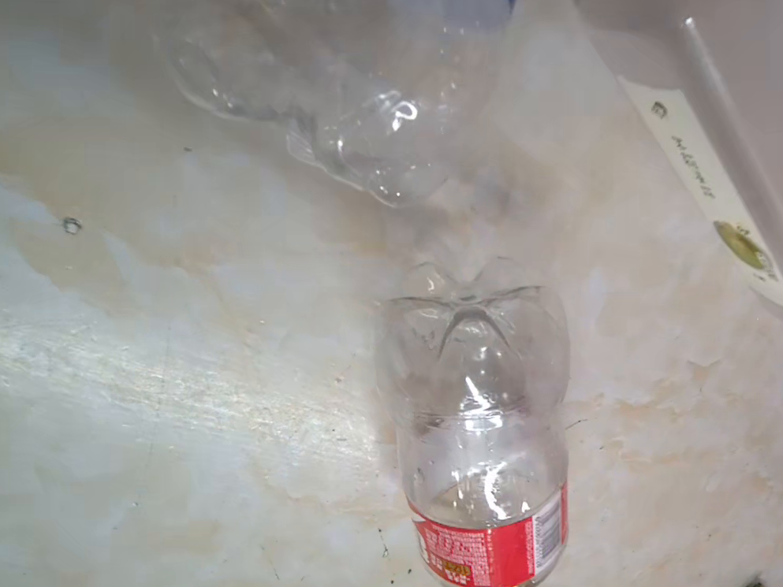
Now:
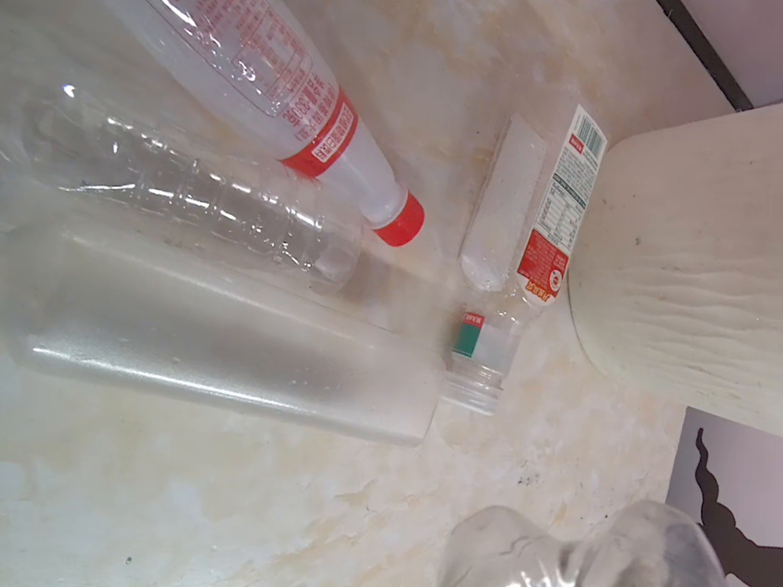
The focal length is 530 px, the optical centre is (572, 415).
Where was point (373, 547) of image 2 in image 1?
[681, 434]
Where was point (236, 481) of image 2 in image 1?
[634, 299]
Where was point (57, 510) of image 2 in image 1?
[506, 250]
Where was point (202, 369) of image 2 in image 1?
[770, 133]
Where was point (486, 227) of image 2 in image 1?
out of view
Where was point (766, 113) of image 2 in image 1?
out of view
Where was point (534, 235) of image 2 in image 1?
out of view
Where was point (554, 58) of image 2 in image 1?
out of view
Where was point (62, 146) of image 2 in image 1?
out of view
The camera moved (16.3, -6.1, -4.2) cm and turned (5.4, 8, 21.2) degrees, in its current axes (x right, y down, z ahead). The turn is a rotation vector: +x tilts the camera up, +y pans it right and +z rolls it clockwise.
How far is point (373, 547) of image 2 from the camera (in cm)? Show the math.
Same point in image 1: (681, 434)
Lens distortion: small, but non-square pixels can throw off triangulation
Estimated depth ≈ 36.3 cm
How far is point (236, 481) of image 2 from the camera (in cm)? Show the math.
Same point in image 1: (634, 299)
Lens distortion: small
With the camera's turn undone = (634, 299) rotated by (-5.4, -8, -21.2) degrees = (525, 349)
Disparity in x = 525 − 236 = 289 px
Pixels from centre = 525 − 572 = -47 px
Depth = (focal length × move right − pixels from centre × move ahead) / disparity = (530 × 16.3 − (-47) × (-4.2)) / 289 = (8639 − 197.4) / 289 = 8441.6 / 289 = 29.2 cm
